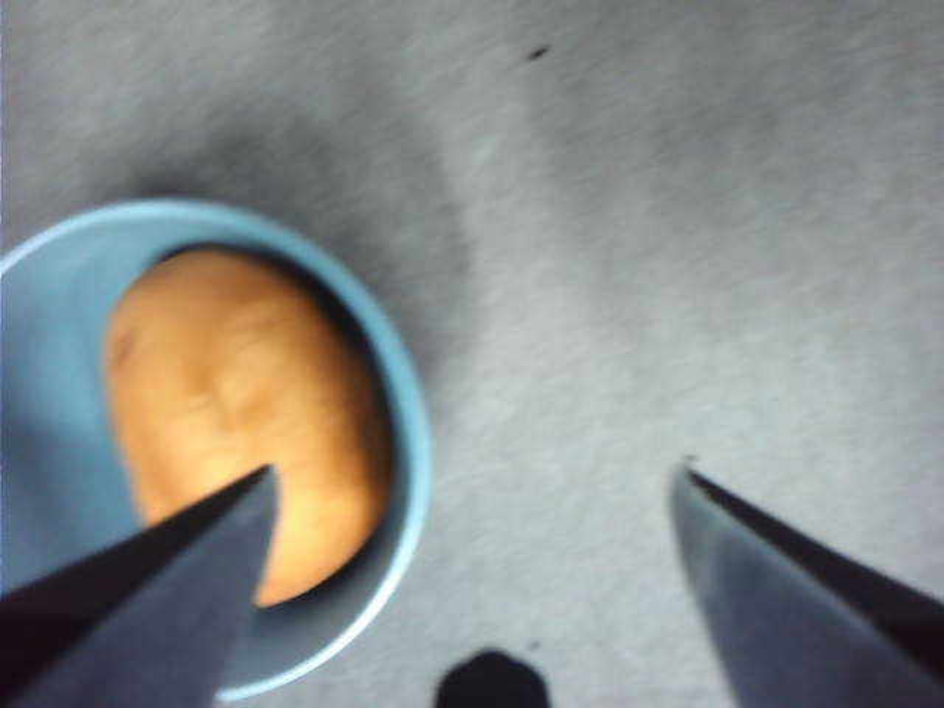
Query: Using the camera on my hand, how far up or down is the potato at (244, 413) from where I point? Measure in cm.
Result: Up 0.3 centimeters
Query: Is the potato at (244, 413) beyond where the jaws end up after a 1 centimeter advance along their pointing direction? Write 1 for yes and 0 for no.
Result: 1
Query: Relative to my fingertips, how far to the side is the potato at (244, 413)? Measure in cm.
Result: Left 5.6 centimeters
